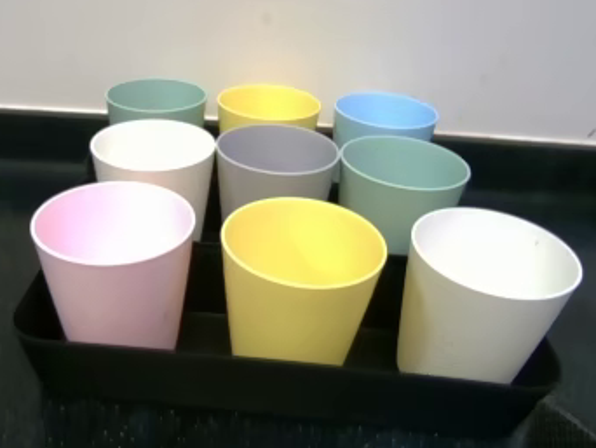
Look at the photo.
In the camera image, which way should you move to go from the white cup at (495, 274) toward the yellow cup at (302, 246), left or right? Left.
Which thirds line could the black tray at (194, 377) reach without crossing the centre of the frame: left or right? Left.
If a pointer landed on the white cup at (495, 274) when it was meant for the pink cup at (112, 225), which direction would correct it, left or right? Left.
